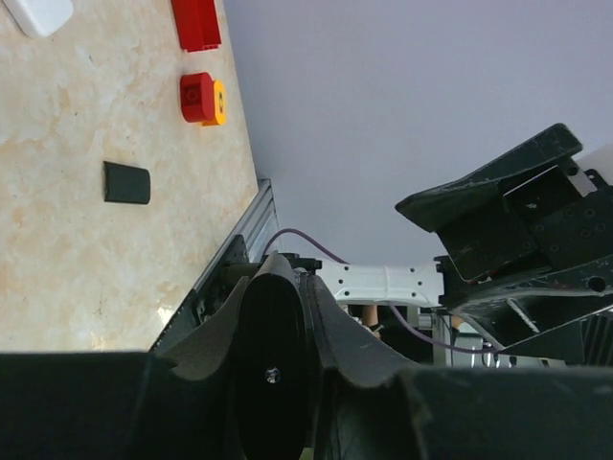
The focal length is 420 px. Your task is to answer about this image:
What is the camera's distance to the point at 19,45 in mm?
301

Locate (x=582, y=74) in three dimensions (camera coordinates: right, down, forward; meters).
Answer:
(0.448, -0.253, 0.692)

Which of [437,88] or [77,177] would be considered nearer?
[77,177]

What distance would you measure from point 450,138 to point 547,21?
22.5cm

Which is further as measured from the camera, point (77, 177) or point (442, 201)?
point (77, 177)

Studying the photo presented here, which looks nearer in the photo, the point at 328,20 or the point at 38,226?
the point at 38,226

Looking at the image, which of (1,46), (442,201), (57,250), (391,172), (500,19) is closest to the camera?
(442,201)

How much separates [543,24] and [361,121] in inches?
12.58

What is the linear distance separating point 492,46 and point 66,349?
0.74 meters

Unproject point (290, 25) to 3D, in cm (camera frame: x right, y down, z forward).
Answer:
(-2.9, -36.3, 73.2)

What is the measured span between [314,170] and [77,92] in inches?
21.71

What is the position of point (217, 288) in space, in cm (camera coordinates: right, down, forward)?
(-13.3, 8.8, 61.2)

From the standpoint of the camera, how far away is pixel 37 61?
1.037 feet

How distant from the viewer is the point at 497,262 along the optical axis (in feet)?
0.85

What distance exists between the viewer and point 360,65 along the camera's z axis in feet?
2.45

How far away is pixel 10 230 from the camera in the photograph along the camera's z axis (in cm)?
29.1

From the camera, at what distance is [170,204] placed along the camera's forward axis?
1.681 ft

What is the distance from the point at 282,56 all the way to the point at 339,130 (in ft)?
0.58

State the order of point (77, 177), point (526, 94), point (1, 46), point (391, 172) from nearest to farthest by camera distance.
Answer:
1. point (1, 46)
2. point (77, 177)
3. point (526, 94)
4. point (391, 172)

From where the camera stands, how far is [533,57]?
0.69 meters

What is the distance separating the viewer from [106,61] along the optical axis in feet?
1.30

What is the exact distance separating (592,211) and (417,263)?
69.0cm

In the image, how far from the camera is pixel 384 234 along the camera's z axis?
0.91 metres
